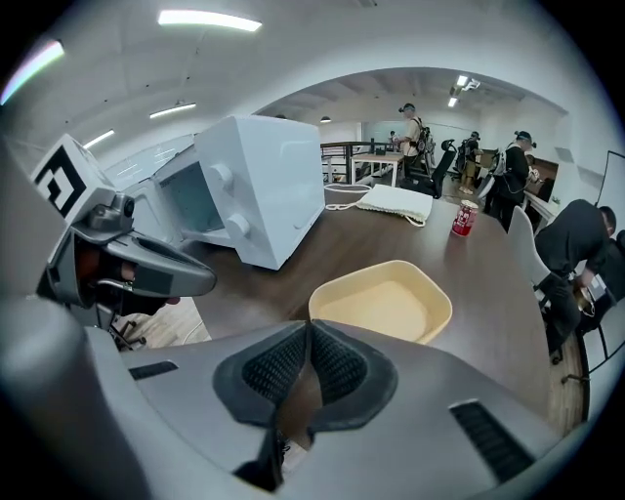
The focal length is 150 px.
**What's the distance to the empty pale-yellow food container @ (383, 300) from the camera position, in centimeters?**
18.4 cm

**How far off is the folded white cloth @ (395, 202) from whoever took this picture, in centimeters?**
42.8 cm

**Judge whether the spot at pixel (362, 244) lies more than 20 cm away from the camera.**
yep

**Need depth of the white microwave @ (259, 187) from the camera. Give it in centimeters.**
17.9 cm

